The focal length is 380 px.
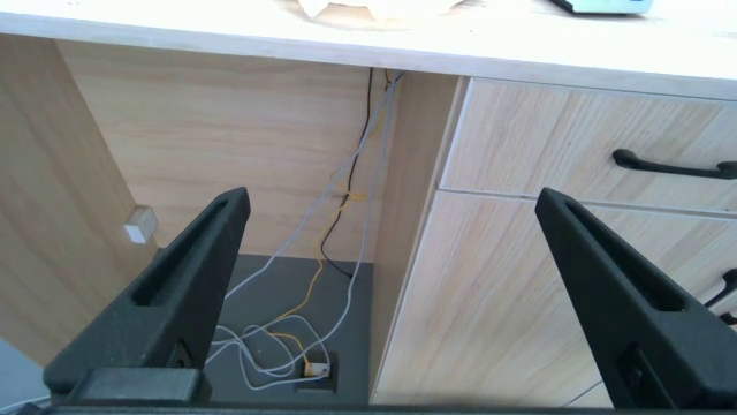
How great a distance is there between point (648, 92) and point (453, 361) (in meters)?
0.54

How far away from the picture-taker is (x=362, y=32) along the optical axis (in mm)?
309

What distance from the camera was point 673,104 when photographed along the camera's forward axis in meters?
0.34

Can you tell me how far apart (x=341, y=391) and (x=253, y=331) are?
29.8 cm

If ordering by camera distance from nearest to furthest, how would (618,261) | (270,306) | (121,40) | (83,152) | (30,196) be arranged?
1. (618,261)
2. (121,40)
3. (30,196)
4. (83,152)
5. (270,306)

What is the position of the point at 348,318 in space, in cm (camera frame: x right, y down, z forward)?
(-4.7, 30.5, 111.9)

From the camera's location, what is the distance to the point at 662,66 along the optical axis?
0.32 metres

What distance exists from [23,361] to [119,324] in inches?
40.10

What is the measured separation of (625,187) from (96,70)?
39.24 inches

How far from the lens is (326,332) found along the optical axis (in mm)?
1091

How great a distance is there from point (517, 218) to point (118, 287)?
107.0cm

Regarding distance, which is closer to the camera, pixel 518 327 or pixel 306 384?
pixel 518 327

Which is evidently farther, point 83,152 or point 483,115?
point 83,152

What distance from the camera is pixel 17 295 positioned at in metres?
0.74

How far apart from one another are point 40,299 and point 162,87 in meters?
0.52

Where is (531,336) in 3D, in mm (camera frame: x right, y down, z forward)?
(276, 198, 620)

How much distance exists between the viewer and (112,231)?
3.273 ft

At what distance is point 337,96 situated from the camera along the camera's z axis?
2.699 feet

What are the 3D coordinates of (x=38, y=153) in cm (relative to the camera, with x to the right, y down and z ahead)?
(-65.4, -12.5, 75.8)

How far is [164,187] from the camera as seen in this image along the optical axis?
1.06m

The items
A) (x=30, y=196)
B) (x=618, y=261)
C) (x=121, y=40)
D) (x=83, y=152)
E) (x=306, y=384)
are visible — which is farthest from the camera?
(x=306, y=384)

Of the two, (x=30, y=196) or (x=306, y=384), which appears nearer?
(x=30, y=196)

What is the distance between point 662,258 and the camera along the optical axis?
53.4cm
